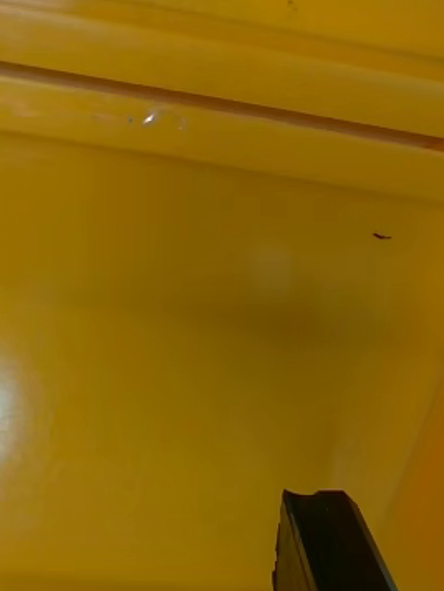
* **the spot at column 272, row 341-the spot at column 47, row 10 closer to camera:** the spot at column 47, row 10
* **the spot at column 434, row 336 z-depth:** 30.1 cm
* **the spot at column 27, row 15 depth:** 15.6 cm
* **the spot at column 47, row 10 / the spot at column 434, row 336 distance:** 21.7 cm
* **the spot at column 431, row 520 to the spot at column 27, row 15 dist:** 26.7 cm
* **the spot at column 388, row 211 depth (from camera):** 26.9 cm
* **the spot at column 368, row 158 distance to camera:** 18.9 cm
